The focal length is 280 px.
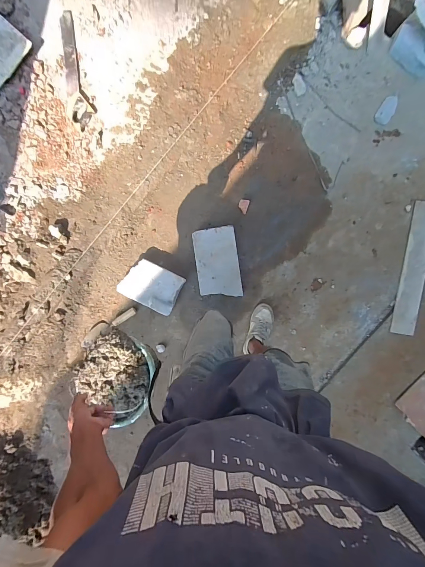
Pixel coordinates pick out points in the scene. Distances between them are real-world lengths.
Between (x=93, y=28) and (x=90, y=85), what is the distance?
0.831 ft

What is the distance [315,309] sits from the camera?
1.400m

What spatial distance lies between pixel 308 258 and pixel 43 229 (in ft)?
4.379

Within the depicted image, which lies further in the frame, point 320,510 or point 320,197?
point 320,197

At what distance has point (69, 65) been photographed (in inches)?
52.84

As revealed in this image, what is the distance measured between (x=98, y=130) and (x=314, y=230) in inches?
46.28

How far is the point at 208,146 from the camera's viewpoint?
140.8 centimetres

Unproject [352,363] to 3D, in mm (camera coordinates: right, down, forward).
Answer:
(708, 404, 1410)

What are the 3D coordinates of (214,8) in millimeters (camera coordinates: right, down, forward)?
(11, -1304, 1330)

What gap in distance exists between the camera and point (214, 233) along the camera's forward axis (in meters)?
1.326

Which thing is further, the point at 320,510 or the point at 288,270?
the point at 288,270

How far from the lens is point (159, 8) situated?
1328mm

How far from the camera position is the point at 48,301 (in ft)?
4.591

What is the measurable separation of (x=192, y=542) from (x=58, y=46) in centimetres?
187.4

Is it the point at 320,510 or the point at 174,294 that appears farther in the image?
the point at 174,294

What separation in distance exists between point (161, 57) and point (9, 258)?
1235 mm

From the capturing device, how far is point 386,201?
1363 mm

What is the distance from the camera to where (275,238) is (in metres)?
1.403

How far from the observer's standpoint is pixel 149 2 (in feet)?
4.325

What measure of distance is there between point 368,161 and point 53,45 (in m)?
1.606

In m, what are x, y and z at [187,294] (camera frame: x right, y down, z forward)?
(-0.127, 0.054, 1.435)
